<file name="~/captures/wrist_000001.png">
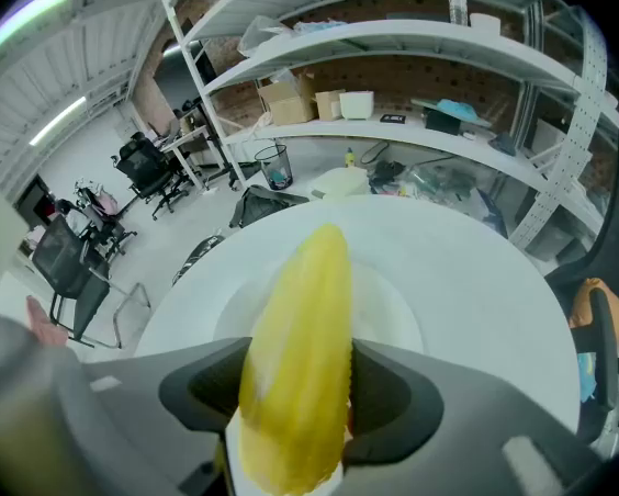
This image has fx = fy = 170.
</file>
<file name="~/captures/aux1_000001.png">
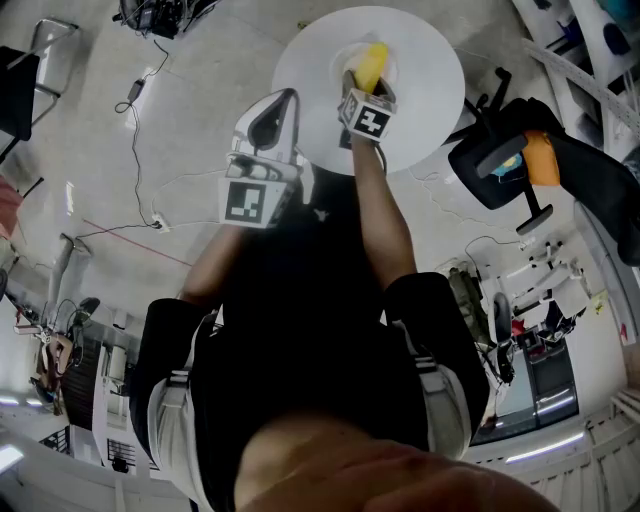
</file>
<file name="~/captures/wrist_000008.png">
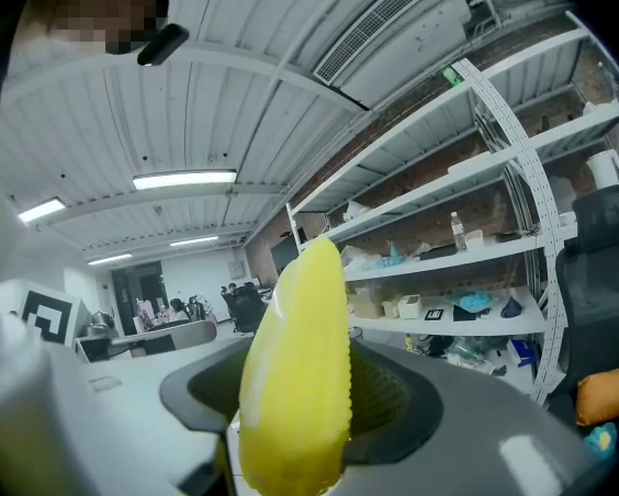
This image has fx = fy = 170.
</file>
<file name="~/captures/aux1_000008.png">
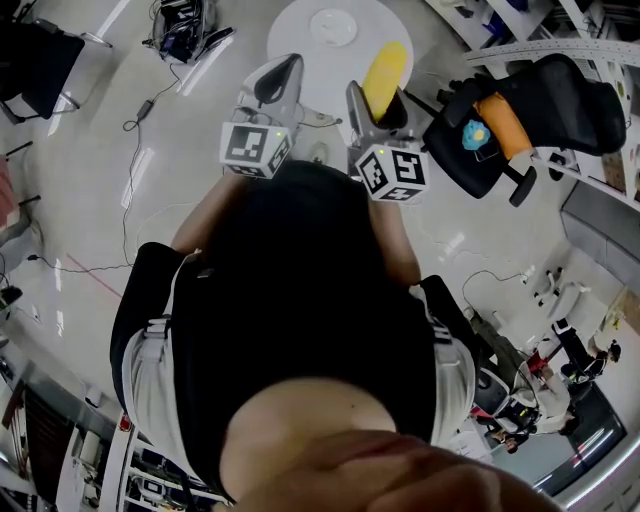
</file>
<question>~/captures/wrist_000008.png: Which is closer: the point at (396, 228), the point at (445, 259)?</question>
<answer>the point at (445, 259)</answer>
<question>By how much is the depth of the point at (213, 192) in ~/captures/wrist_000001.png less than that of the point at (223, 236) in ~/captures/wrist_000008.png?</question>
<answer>2.73 m</answer>
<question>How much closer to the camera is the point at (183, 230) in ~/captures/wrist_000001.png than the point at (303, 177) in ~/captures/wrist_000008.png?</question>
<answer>0.93 m</answer>
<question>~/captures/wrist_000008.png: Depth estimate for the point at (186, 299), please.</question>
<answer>4.08 m</answer>
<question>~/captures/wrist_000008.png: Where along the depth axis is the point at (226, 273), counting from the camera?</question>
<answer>4.96 m</answer>
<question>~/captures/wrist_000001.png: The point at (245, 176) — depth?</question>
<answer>1.74 m</answer>
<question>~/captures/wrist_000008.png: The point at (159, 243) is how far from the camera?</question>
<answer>3.07 m</answer>
